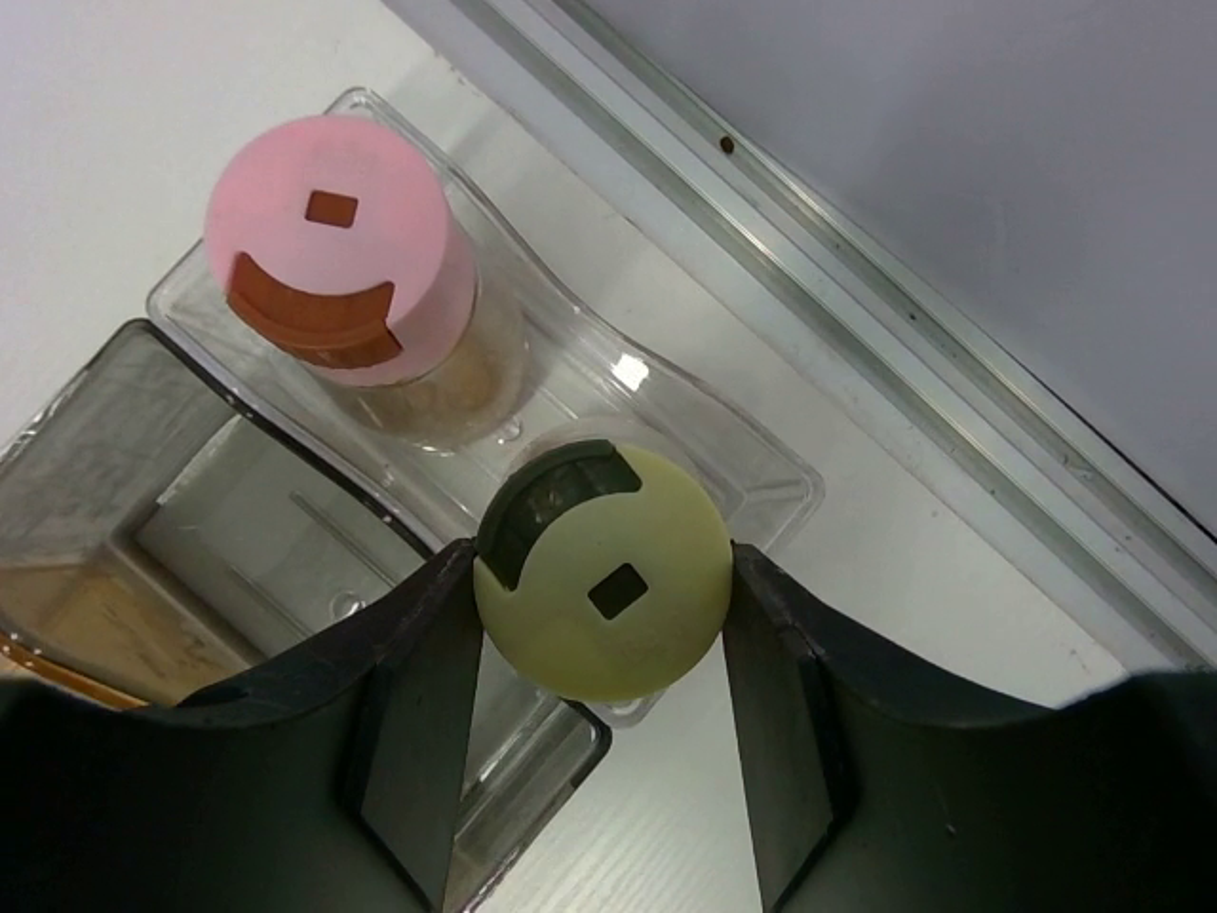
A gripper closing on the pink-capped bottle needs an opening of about 0.041 meters.
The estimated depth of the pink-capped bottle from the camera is 0.139 meters.
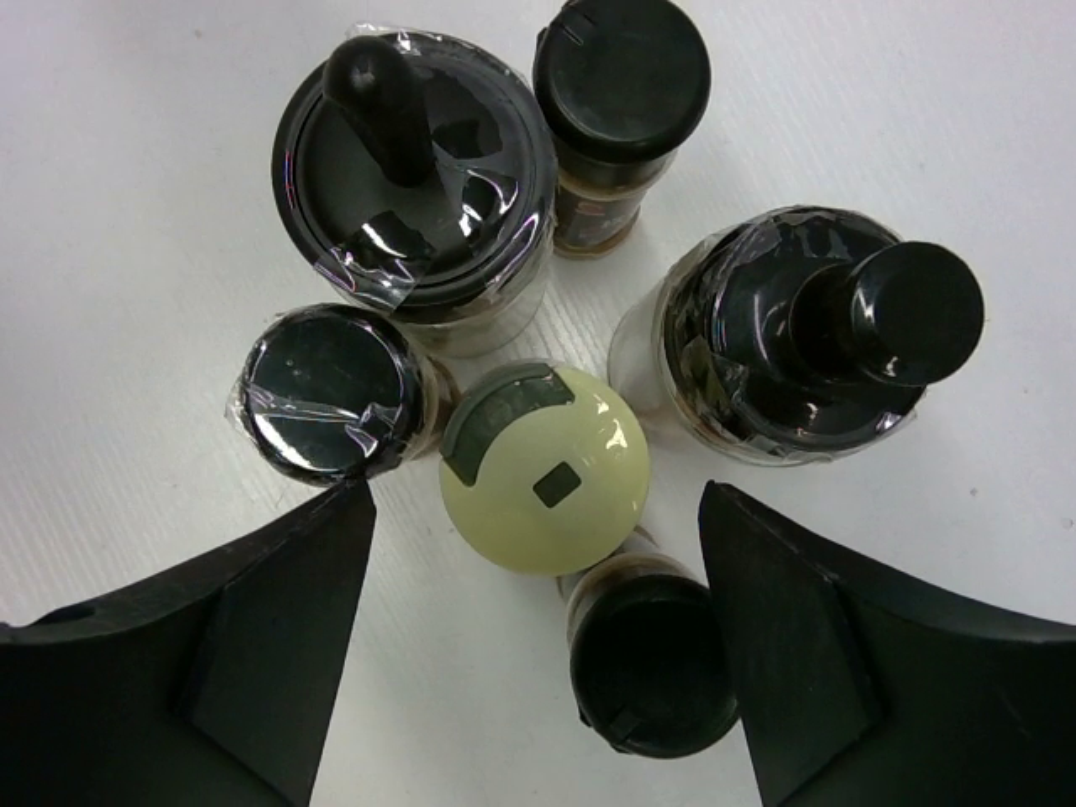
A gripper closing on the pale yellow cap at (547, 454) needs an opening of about 0.044 meters.
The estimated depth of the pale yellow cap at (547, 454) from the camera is 0.143 meters.
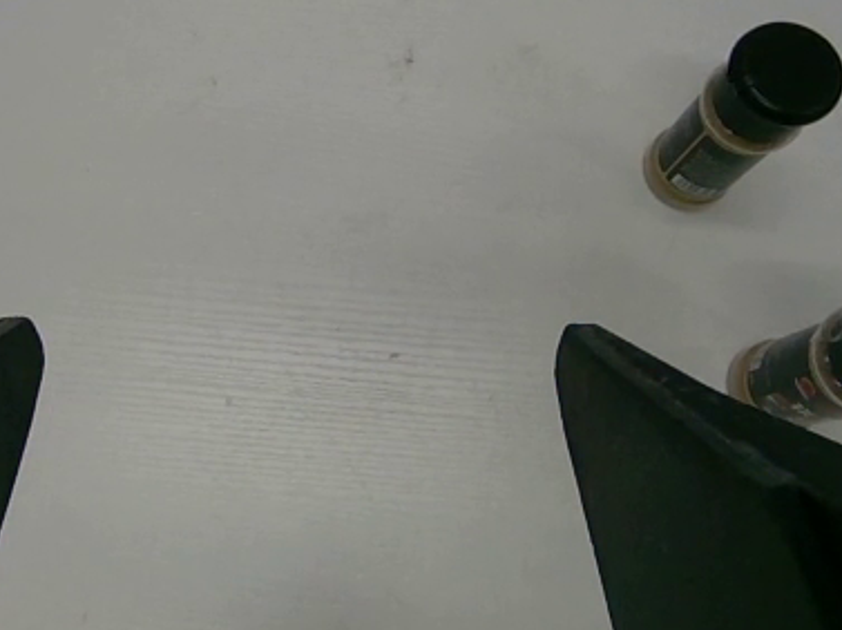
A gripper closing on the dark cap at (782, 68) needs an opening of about 0.039 meters.
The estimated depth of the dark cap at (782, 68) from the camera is 0.305 meters.
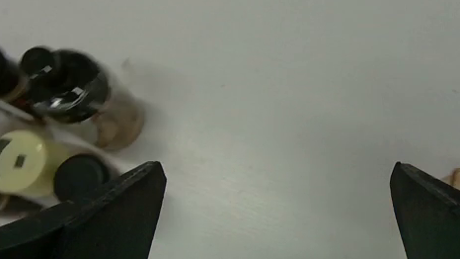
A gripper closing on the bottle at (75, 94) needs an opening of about 0.055 meters.
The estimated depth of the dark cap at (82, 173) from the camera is 0.279 meters.
